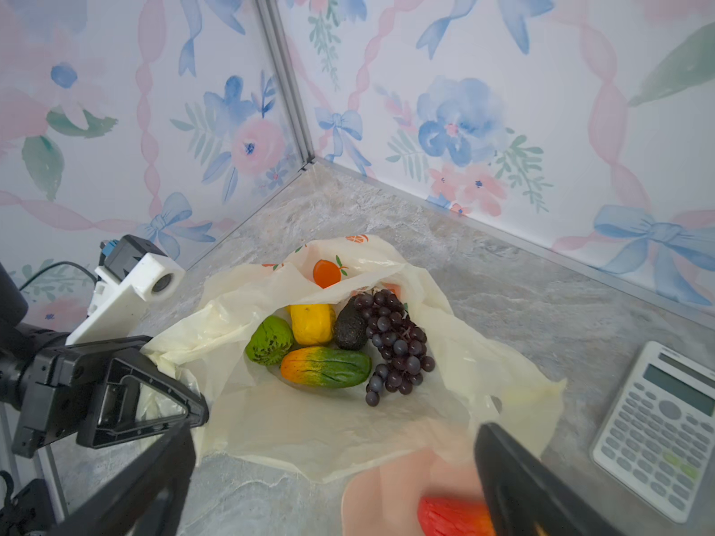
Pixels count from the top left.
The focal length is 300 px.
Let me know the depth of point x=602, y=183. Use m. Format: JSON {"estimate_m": 0.429}
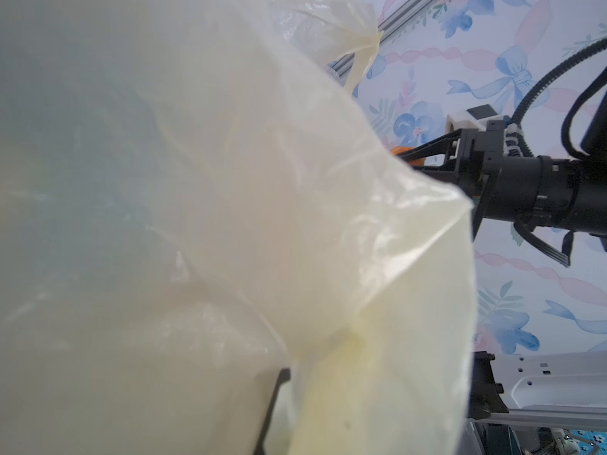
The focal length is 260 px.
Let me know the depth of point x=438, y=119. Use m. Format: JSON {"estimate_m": 0.726}
